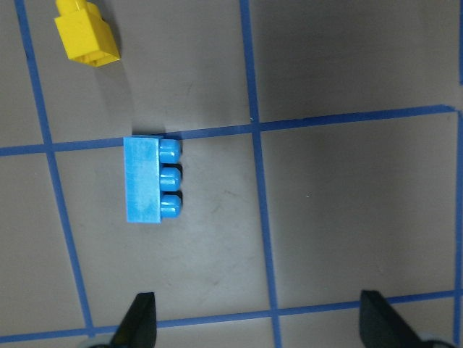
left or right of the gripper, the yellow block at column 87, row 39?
Left.

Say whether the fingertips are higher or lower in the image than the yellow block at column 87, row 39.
Lower.

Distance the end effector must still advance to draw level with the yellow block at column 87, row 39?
Around 164 millimetres.

